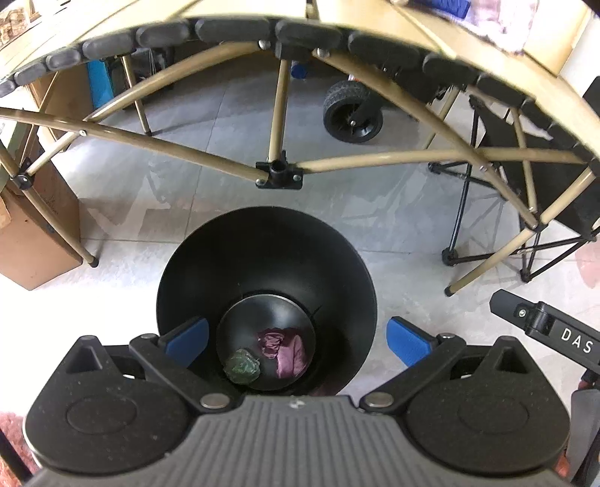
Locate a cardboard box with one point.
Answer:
[34, 232]

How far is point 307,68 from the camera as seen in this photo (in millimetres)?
909

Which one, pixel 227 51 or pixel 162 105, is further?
pixel 162 105

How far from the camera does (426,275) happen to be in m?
0.60

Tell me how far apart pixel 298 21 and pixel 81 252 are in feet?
1.95

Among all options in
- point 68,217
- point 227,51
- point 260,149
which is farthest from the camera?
point 260,149

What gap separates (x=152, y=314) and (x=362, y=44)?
553 millimetres

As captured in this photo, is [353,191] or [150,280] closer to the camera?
[150,280]

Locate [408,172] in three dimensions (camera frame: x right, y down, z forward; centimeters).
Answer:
(31.8, -22.2, 74.2)

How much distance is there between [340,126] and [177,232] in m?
0.51

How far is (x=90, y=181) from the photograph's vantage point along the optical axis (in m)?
0.61

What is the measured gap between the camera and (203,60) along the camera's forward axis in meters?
0.17

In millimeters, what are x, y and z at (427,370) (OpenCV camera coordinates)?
(38, 35, 70)

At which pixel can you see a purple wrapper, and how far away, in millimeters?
[287,351], 483 millimeters

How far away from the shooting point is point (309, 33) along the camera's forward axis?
0.08m

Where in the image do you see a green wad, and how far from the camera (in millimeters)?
[243,366], 454 millimeters

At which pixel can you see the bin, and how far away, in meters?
(262, 254), 0.379 meters

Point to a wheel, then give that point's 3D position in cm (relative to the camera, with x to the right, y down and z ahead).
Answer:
(350, 109), at (14.1, -38.0, 68.4)

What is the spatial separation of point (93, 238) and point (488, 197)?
1151 millimetres

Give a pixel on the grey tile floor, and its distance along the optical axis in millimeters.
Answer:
(187, 209), 607 millimeters

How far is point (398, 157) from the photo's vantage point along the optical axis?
25.4 cm

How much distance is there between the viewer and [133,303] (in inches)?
19.47

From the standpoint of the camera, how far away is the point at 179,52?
927 mm
